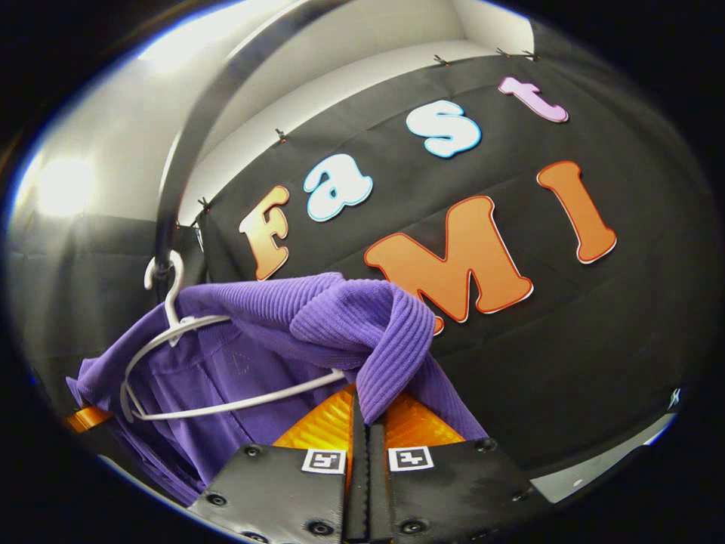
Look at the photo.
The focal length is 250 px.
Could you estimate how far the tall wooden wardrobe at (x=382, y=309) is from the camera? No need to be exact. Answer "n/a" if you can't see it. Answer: n/a
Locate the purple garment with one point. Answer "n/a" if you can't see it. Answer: (x=300, y=326)
